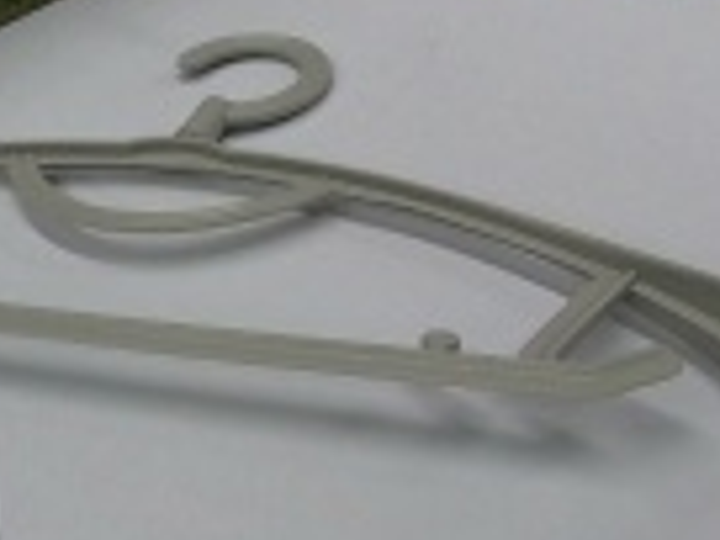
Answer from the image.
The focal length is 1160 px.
**Question:** Please report the distance between the lens and the spot at (272,479). Use inches. No need to be exact. Don't use digits.
**Answer:** Eleven inches.

**Question:** Out of the spot at (648,367) and the spot at (532,55), which one is the farther away?
**Answer:** The spot at (532,55).

**Question:** distance from camera to the spot at (484,66)? Use inches. No need to be exact. Don't use digits.
**Answer:** Seventeen inches.

